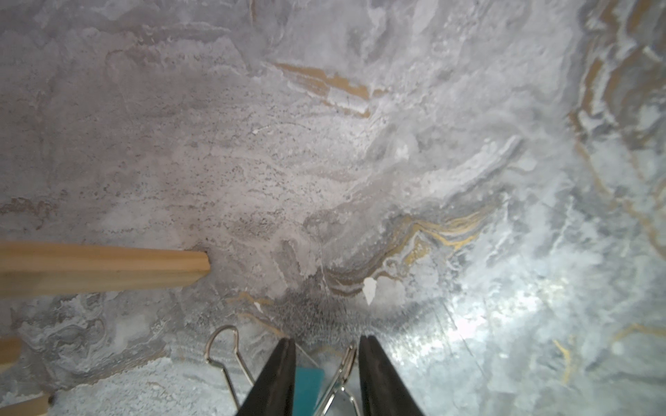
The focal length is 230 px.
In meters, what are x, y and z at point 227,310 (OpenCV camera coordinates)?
(-0.056, 0.051, 0.130)

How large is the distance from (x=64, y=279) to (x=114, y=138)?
8.4cm

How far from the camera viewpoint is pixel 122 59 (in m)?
0.12

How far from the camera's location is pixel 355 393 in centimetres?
6.6

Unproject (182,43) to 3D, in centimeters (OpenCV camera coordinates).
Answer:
(-7.2, -8.0, 11.7)

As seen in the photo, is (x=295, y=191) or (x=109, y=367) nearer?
(x=295, y=191)

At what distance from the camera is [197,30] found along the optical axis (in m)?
0.12

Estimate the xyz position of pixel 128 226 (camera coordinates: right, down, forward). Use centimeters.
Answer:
(-11.7, 0.8, 13.7)

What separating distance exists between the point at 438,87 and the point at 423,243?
62mm

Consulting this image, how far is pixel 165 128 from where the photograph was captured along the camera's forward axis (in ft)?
0.41

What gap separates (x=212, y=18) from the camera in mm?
112

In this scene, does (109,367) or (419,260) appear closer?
(419,260)

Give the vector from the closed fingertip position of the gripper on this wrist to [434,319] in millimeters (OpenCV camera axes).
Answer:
(50, -4, 13)

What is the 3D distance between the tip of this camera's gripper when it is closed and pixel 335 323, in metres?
0.02

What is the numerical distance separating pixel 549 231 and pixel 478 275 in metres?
0.03

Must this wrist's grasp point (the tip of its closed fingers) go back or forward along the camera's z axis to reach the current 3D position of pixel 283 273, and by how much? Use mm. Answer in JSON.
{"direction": "forward", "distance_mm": 25}

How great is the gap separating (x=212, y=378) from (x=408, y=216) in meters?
0.14

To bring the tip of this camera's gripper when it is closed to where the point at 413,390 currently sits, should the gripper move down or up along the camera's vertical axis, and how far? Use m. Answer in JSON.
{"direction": "down", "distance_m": 0.031}

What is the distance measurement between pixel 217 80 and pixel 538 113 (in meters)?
0.14

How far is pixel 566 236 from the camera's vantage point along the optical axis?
0.09 m

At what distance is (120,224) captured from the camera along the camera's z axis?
0.452 ft

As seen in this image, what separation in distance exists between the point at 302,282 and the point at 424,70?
106 millimetres

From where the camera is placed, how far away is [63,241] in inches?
5.83

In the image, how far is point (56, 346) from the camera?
0.16 meters

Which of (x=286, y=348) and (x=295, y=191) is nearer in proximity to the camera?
(x=286, y=348)
